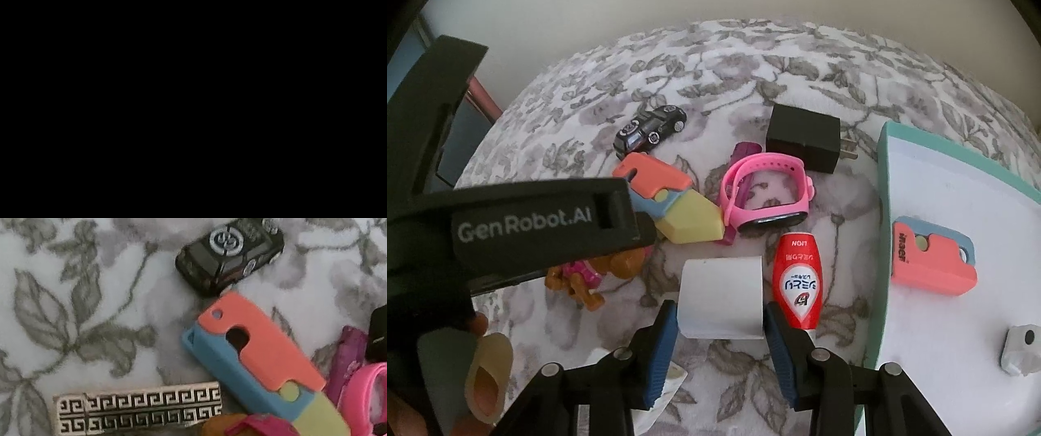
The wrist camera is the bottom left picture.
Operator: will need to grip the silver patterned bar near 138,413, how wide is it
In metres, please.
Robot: It's about 0.017 metres across.
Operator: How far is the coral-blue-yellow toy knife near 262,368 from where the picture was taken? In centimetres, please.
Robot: Estimated at 14.0 centimetres.
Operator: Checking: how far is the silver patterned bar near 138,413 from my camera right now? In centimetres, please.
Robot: It's about 13.0 centimetres away.
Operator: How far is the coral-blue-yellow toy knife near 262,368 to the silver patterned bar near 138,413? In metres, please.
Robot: roughly 0.062 metres
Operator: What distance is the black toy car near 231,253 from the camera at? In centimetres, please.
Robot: 14.4 centimetres, roughly.
